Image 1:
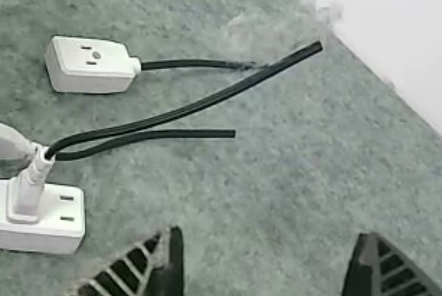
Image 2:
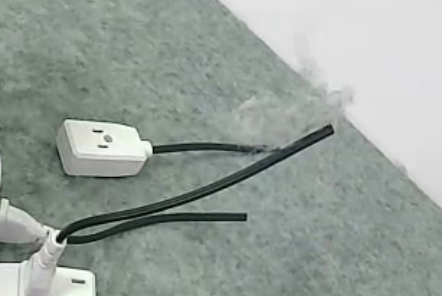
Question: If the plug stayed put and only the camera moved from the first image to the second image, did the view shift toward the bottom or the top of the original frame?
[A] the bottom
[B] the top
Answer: [B] the top

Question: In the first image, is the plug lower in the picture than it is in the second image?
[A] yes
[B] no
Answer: [B] no

